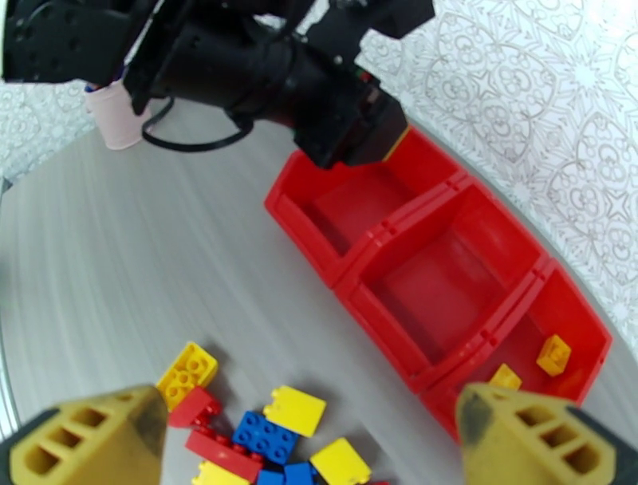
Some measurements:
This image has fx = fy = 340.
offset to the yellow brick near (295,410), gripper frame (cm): left by 1.8, down by 14.1, forward by 9.5
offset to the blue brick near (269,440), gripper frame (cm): left by 4.0, down by 16.4, forward by 7.8
